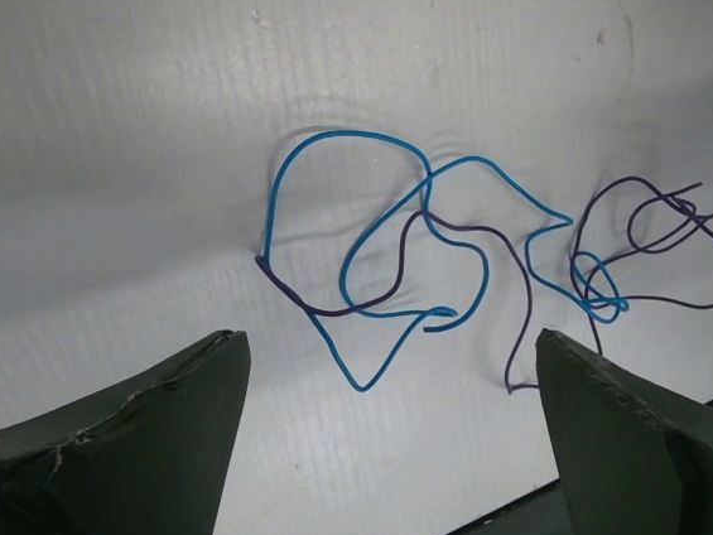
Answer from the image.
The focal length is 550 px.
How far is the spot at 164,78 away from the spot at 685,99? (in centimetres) 22.9 centimetres.
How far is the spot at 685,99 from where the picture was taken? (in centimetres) 24.7 centimetres.
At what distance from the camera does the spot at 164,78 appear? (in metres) 0.168 metres.
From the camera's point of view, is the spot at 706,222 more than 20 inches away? No.
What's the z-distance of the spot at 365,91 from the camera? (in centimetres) 19.2 centimetres.
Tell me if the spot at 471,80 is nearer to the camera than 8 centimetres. No.
